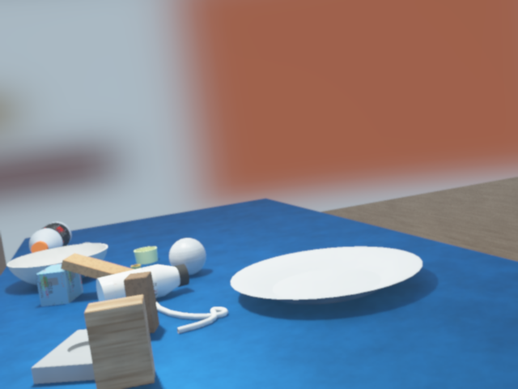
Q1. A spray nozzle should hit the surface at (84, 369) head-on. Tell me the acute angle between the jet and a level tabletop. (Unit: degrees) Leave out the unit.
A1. 0

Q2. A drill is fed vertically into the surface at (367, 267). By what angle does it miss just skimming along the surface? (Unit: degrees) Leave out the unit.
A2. 75

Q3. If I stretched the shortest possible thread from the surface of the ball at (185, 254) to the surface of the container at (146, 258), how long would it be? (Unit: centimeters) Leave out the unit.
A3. 12.2

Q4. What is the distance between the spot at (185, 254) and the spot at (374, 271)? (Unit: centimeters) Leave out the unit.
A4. 28.3

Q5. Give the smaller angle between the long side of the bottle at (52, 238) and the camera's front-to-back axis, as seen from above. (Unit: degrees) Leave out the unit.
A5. 7

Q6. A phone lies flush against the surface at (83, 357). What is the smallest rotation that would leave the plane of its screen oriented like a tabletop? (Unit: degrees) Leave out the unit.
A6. 0

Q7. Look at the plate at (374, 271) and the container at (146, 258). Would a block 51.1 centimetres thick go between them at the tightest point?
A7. No

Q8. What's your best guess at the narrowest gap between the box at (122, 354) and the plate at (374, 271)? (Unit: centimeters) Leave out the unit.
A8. 15.7

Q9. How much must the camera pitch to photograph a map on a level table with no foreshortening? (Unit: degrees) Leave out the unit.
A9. 84

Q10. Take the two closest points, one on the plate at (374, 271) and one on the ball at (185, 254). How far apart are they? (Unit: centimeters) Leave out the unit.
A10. 10.3

